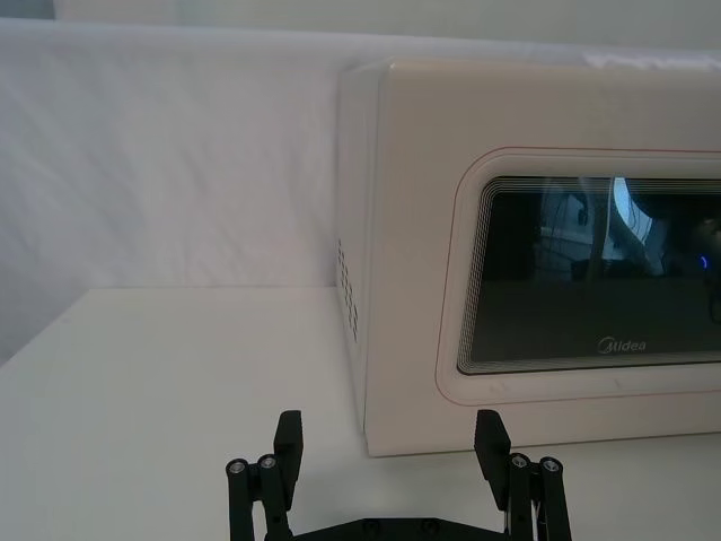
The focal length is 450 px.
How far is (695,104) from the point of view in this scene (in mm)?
222

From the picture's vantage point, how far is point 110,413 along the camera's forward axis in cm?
35.2

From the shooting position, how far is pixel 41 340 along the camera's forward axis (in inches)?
17.23

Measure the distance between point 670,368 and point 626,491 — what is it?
0.087 metres

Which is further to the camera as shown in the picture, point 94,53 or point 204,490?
point 94,53

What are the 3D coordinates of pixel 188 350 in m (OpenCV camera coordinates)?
(-0.168, 0.079, 0.439)

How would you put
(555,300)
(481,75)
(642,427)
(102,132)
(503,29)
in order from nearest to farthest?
(481,75) → (555,300) → (642,427) → (102,132) → (503,29)

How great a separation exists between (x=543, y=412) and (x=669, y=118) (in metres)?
0.192

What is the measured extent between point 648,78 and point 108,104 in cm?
49.3

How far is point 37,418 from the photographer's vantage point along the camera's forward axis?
342 millimetres

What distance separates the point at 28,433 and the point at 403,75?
359 millimetres

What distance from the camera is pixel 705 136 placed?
0.231m

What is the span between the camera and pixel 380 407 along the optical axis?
28.2 cm

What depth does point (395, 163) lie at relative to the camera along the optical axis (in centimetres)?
21.8

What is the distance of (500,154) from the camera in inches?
8.75

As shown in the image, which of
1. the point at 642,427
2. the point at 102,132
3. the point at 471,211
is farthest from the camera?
the point at 102,132

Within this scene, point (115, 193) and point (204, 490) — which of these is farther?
point (115, 193)

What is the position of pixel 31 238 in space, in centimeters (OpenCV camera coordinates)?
(-39.2, -3.8, 53.0)

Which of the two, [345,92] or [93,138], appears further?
[93,138]

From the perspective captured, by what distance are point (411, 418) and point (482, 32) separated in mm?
540

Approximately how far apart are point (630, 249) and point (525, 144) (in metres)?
0.101

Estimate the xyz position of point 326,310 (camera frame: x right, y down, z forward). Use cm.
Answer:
(-4.0, 4.7, 53.3)

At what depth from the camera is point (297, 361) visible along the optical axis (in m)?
0.434
